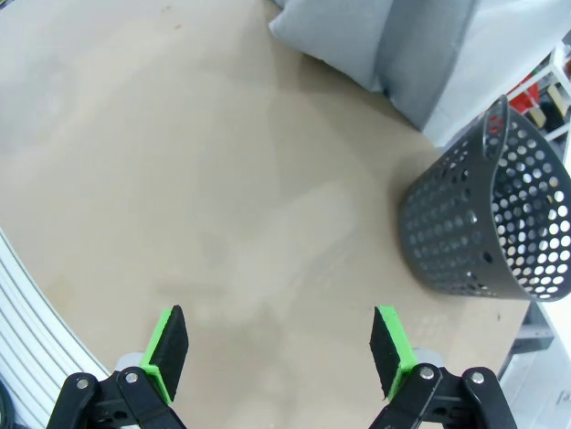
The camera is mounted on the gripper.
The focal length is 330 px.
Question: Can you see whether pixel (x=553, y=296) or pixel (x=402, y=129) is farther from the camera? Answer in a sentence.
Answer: Between pixel (x=553, y=296) and pixel (x=402, y=129), the more distant from the lens is pixel (x=402, y=129).

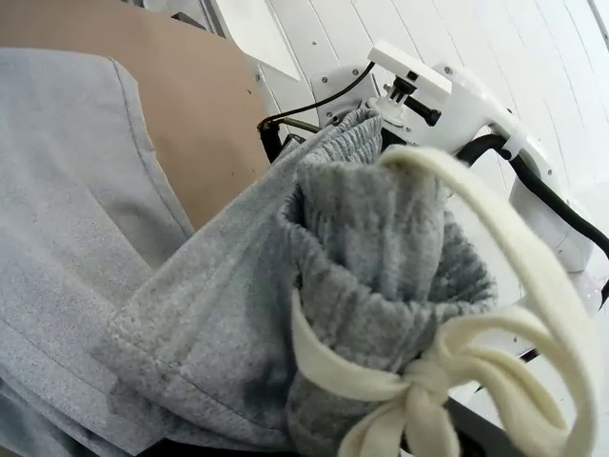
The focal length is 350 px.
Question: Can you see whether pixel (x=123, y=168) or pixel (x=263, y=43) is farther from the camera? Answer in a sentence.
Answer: Between pixel (x=123, y=168) and pixel (x=263, y=43), the more distant from the lens is pixel (x=263, y=43).

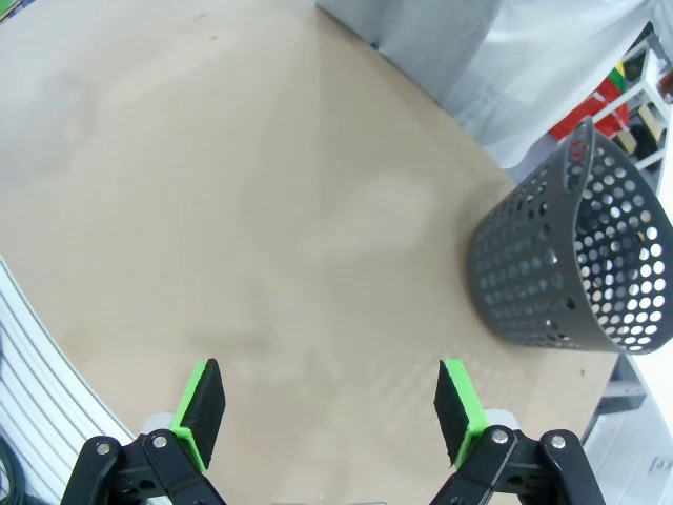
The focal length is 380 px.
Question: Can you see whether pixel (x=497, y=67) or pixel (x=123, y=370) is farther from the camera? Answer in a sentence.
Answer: Between pixel (x=497, y=67) and pixel (x=123, y=370), the more distant from the lens is pixel (x=497, y=67).

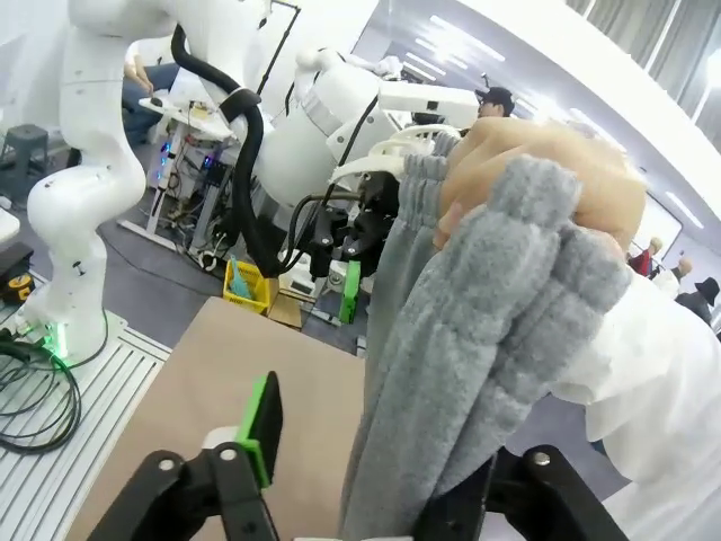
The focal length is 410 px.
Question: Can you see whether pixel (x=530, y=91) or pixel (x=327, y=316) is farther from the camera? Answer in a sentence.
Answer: Between pixel (x=530, y=91) and pixel (x=327, y=316), the more distant from the lens is pixel (x=530, y=91).

